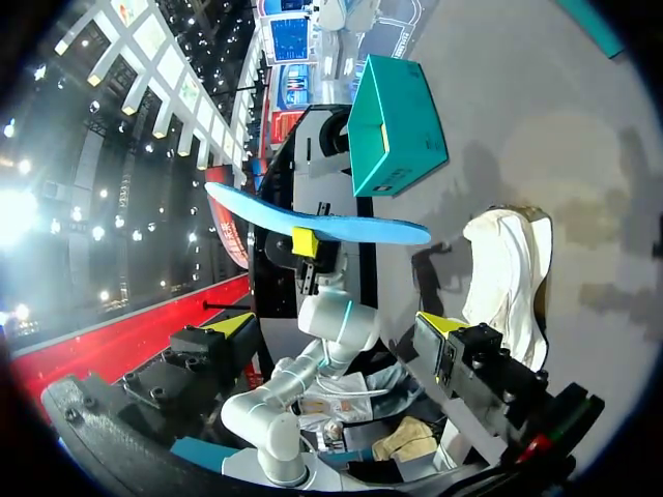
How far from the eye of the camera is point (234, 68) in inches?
230.41

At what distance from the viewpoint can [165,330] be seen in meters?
4.110

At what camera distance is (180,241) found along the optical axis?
17.835ft

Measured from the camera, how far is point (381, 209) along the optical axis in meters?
0.896

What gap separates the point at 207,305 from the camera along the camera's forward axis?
6.104m

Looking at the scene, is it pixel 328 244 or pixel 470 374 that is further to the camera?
pixel 328 244

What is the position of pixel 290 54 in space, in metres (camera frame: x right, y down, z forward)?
(-1.488, -5.999, 5.163)

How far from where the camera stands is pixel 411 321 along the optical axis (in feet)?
2.066

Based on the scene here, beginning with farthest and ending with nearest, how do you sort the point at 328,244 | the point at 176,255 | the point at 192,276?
the point at 192,276, the point at 176,255, the point at 328,244

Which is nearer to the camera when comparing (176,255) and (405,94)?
(405,94)

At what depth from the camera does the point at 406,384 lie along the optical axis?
1384 millimetres

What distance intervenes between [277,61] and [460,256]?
821.5cm

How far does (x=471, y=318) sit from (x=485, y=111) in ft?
1.072

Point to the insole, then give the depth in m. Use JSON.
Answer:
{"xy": [312, 222], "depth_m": 0.212}

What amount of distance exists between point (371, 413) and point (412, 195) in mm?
1467

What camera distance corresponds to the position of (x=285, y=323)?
8.554ft

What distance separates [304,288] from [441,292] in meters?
0.343

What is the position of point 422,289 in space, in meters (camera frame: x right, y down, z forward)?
(0.238, 0.141, 0.567)
